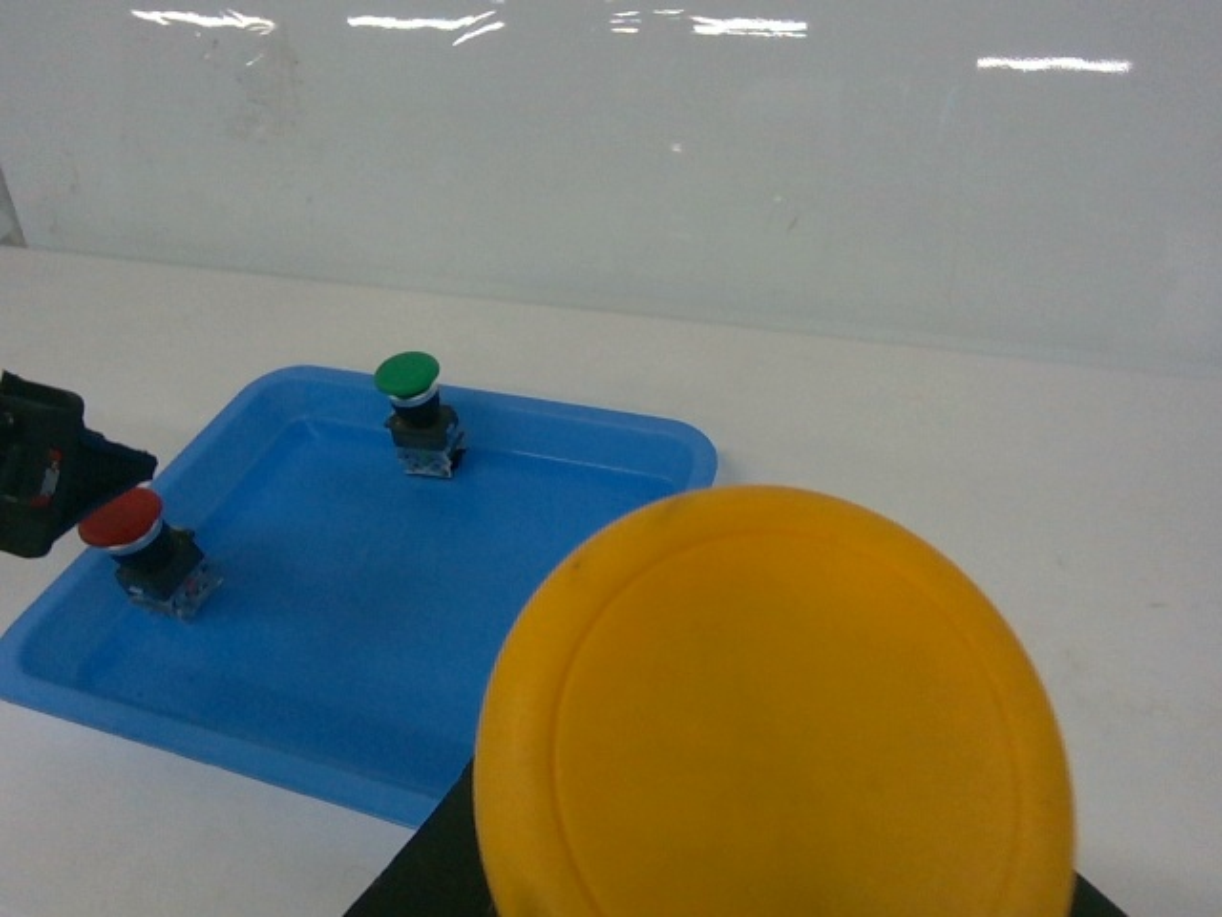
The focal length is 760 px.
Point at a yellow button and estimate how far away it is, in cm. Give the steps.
Location: (760, 707)
Edge pixels: (485, 702), (1047, 702)
Apparent size = 1047 − 485 = 562 px
Actual size ≈ 4.9 cm
Depth = focal length × actual size / apparent size = 760 × 4.9 / 562 = 6.6 cm
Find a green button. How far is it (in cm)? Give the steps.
Location: (405, 377)
Edge pixels: (375, 375), (438, 375)
Apparent size = 438 − 375 = 63 px
Actual size ≈ 3.8 cm
Depth = focal length × actual size / apparent size = 760 × 3.8 / 63 = 45.8 cm
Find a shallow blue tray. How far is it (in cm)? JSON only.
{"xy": [329, 677], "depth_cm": 38.9}
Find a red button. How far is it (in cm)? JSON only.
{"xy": [125, 520], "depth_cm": 37.6}
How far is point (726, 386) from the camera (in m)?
0.541
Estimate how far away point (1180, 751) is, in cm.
34.2
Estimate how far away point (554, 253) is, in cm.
63.2
